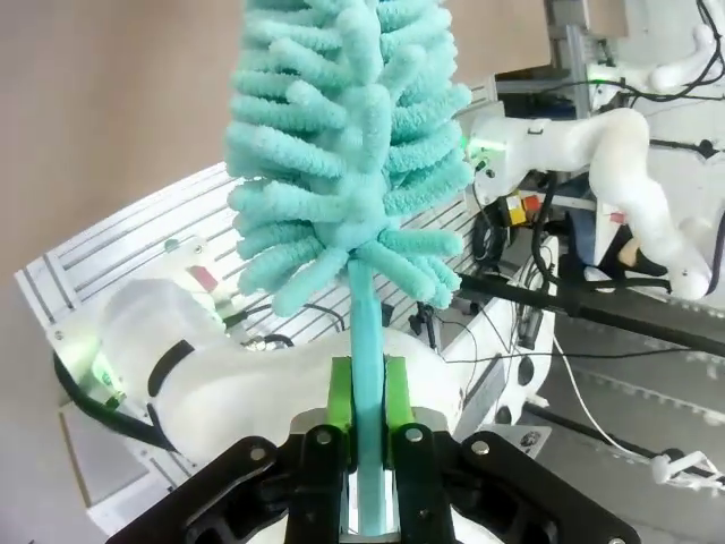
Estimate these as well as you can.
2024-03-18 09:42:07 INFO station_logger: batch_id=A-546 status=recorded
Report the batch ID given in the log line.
The batch ID is A-546.
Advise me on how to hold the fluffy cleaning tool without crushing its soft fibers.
Grip it firmly by its smooth handle and keep the jaws away from the soft fibers.
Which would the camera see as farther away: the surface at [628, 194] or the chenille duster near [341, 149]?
the surface at [628, 194]
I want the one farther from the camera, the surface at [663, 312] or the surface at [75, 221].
the surface at [663, 312]
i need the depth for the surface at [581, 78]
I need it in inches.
59.8 inches
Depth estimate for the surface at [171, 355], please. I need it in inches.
12.6 inches
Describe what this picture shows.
A gripper with green fingertips holds a fluffy teal duster, with white robot arms, metal framing and cables in the background.
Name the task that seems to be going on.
Holding up a duster, perhaps for dusting.
